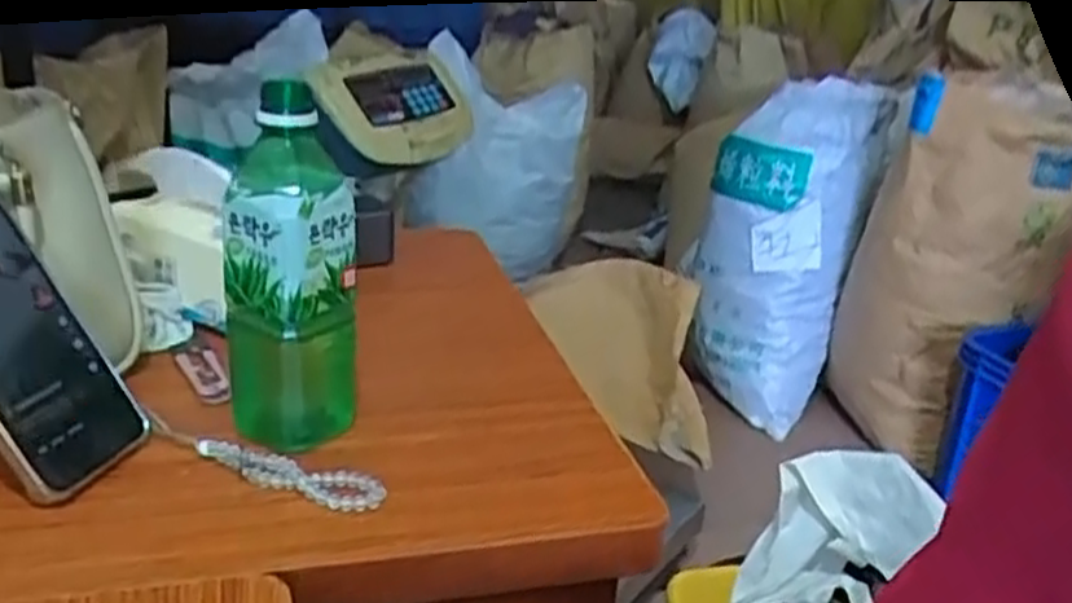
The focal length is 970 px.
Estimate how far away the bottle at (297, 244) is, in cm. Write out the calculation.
Edges: (290, 79), (288, 454)
True size ≈ 21.7 cm
Size in the image = √((290 − 288)² + (454 − 79)²) = 375 px
Depth = focal length × true size / size in the image = 970 × 21.7 / 375 = 56.1 cm
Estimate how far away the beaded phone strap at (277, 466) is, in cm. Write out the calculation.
Edges: (151, 427), (386, 499)
True size ≈ 13.7 cm
Size in the image = √((386 − 151)² + (499 − 427)²) = 246 px
Depth = focal length × true size / size in the image = 970 × 13.7 / 246 = 54.0 cm
